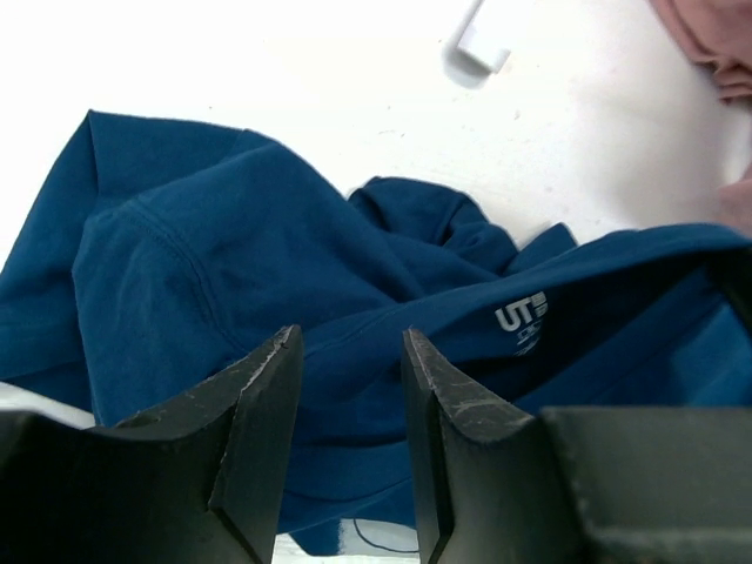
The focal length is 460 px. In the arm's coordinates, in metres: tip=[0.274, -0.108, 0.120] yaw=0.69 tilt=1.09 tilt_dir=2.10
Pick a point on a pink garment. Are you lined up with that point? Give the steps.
Pink garment: at (711, 29)
Where the gripper would land if it went straight down: (333, 343)
Gap right in the picture ≈ 0.295 m
Gap up in the picture ≈ 0.241 m
Picture right, in the arm's axes = (cos(yaw), sin(yaw)) = (cos(0.69), sin(0.69)) = (0.771, 0.637)
Picture up, in the arm's axes = (-sin(yaw), cos(yaw)) = (-0.637, 0.771)
Move = gap right × picture right + gap up × picture up = 0.295 × (0.771, 0.637) + 0.241 × (-0.637, 0.771) = (0.074, 0.374) m
Goal = tip + move = (0.274, -0.108) + (0.074, 0.374) = (0.348, 0.266) m
Distance to move = √(0.074² + 0.374²) = 0.381 m
Lined up (within 0.02 m)? 0.381 ≥ 0.02, so no
